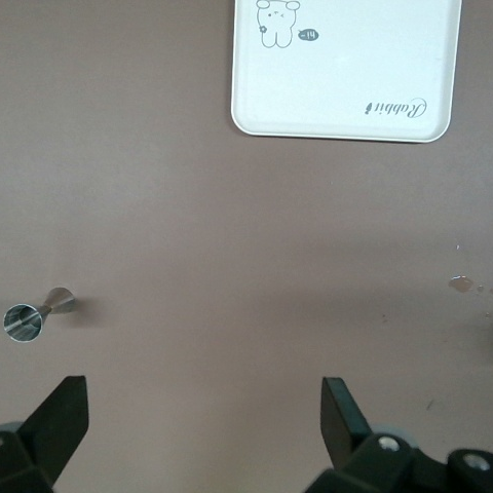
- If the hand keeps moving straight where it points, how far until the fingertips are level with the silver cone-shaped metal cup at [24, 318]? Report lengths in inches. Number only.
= 12.7
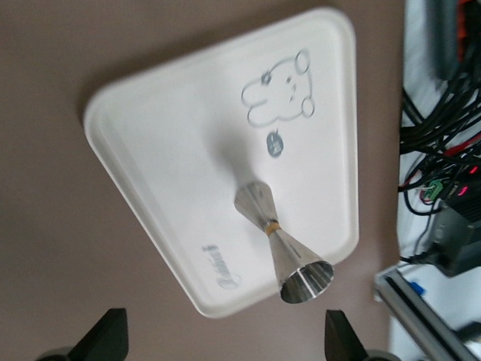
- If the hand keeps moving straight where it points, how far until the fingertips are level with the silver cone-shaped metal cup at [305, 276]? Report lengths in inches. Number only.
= 3.9
